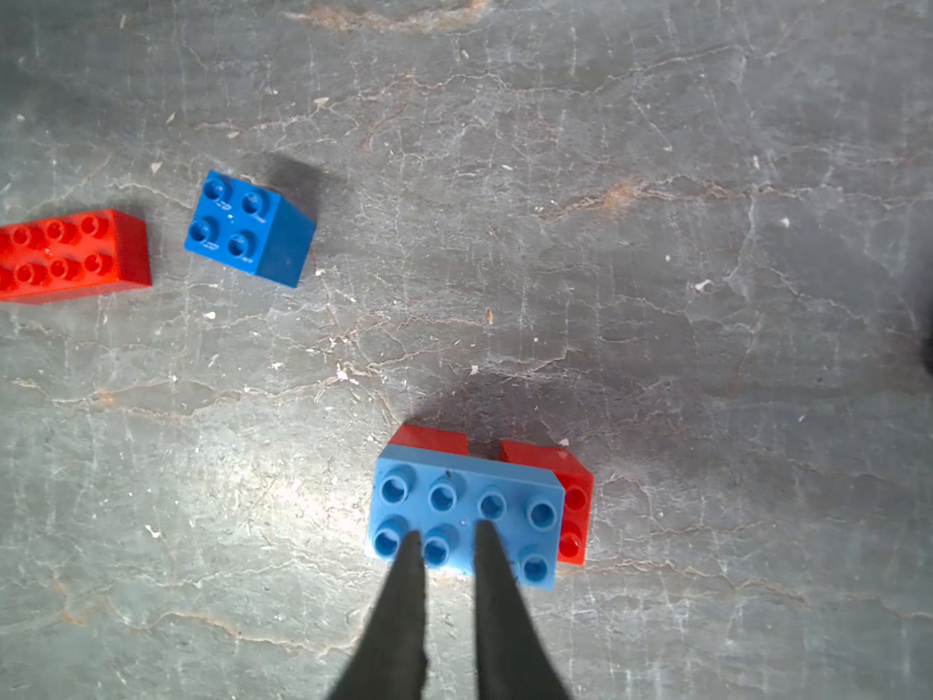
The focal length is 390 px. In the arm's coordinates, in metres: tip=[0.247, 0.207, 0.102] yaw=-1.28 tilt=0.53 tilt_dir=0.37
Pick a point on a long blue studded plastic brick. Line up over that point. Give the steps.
Long blue studded plastic brick: at (437, 492)
Going straight down, the gripper lands at: (452, 510)
Gap right in the picture ≈ -0.006 m
Gap up in the picture ≈ 0.006 m
Picture right, in the arm's axes = (cos(yaw), sin(yaw)) = (cos(-1.28), sin(-1.28)) = (0.287, -0.958)
Picture up, in the arm's axes = (-sin(yaw), cos(yaw)) = (0.958, 0.287)
Move = gap right * picture right + gap up * picture up = -0.006 * (0.287, -0.958) + 0.006 * (0.958, 0.287) = (0.004, 0.007) m
Goal = tip + move = (0.247, 0.207) + (0.004, 0.007) = (0.251, 0.214) m
Length of the move = sqrt(0.004^2 + 0.007^2) = 0.008 m
Already lined up (within 0.02 m)? 0.008 < 0.02, so yes
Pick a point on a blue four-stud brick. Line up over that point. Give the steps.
Blue four-stud brick: at (250, 229)
Going straight down, the gripper lands at: (452, 510)
Gap right in the picture ≈ -0.083 m
Gap up in the picture ≈ 0.096 m
Picture right, in the arm's axes = (cos(yaw), sin(yaw)) = (cos(-1.28), sin(-1.28)) = (0.287, -0.958)
Picture up, in the arm's axes = (-sin(yaw), cos(yaw)) = (0.958, 0.287)
Move = gap right * picture right + gap up * picture up = -0.083 * (0.287, -0.958) + 0.096 * (0.958, 0.287) = (0.068, 0.107) m
Goal = tip + move = (0.247, 0.207) + (0.068, 0.107) = (0.315, 0.314) m
Length of the move = sqrt(0.068^2 + 0.107^2) = 0.127 m
Already lined up (within 0.02 m)? 0.127 >= 0.02, so no
